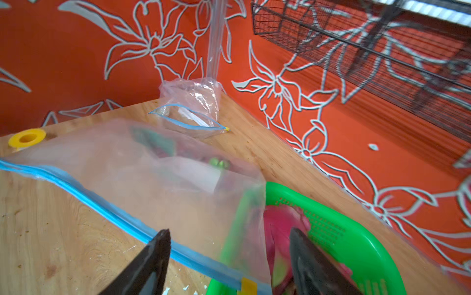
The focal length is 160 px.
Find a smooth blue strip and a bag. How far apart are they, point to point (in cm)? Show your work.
Smooth blue strip: at (174, 121), depth ≈ 52.4 cm
Bag: at (187, 111), depth ≈ 53.2 cm
Offset across the image ≈ 5.0 cm
Depth offset = 53.2 − 52.4 = 0.8 cm
Distance = √(offset across the image² + depth offset²) = √(5.0² + 0.8²) = 5.1 cm
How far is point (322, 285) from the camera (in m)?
0.064
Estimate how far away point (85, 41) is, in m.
0.429
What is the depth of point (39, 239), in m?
0.274
